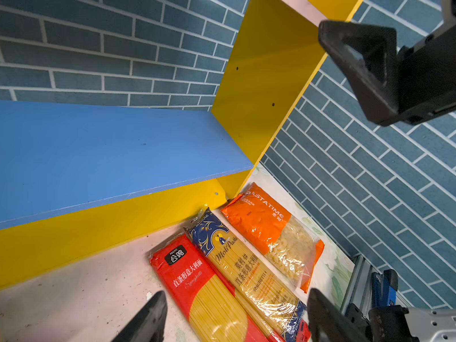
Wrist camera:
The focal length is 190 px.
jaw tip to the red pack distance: 28.4 cm.
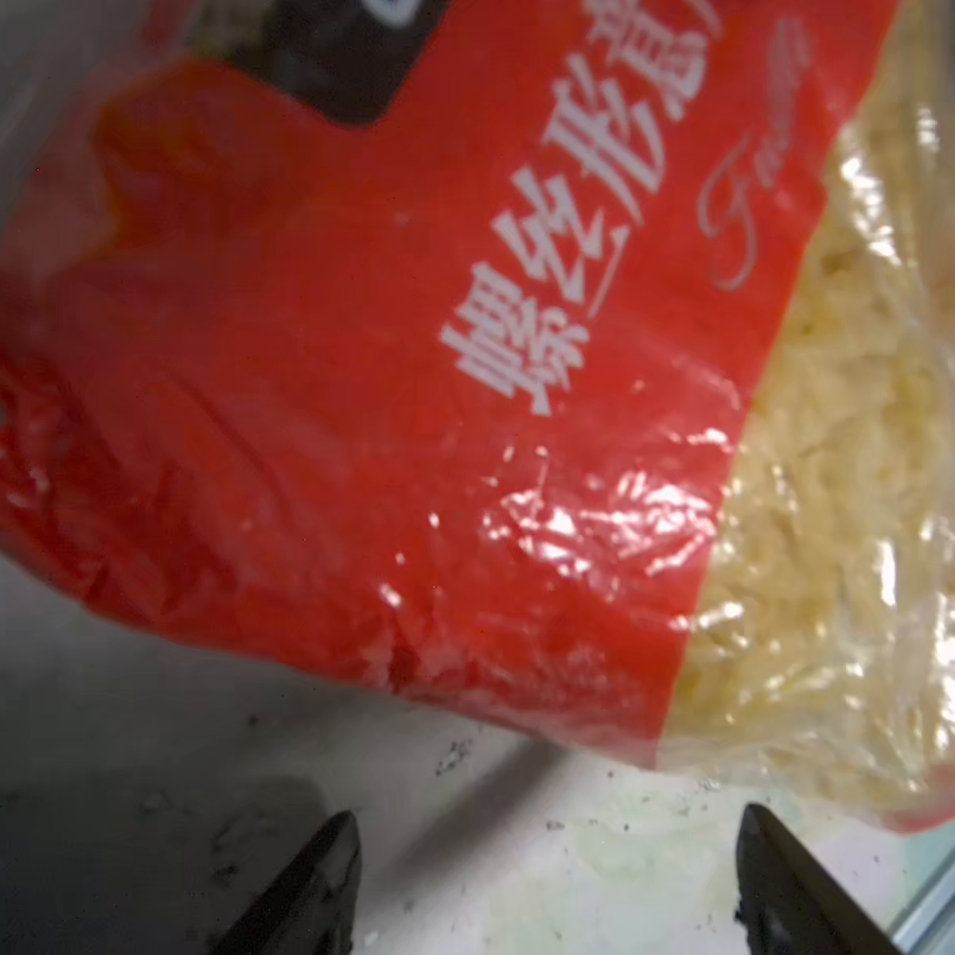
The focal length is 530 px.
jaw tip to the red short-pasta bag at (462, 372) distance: 7.5 cm.
